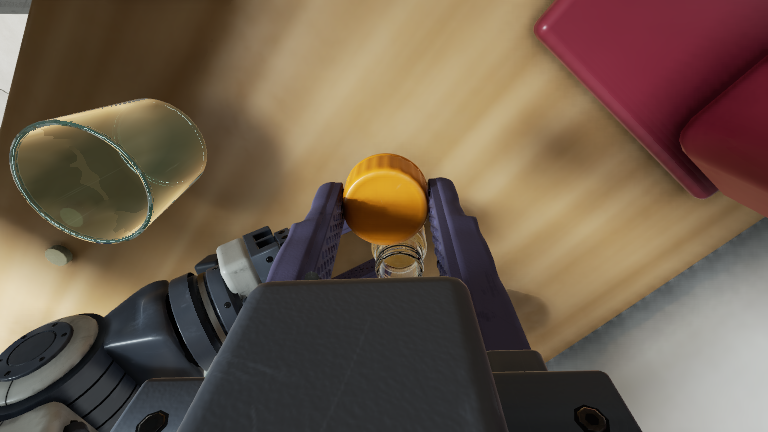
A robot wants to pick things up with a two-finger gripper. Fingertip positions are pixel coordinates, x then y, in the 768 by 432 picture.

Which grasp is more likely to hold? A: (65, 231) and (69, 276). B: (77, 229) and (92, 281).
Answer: A

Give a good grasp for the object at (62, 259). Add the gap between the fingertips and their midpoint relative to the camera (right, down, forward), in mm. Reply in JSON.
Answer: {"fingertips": [[42, 238], [79, 267]], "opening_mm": 43, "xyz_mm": [-335, 39, 372]}

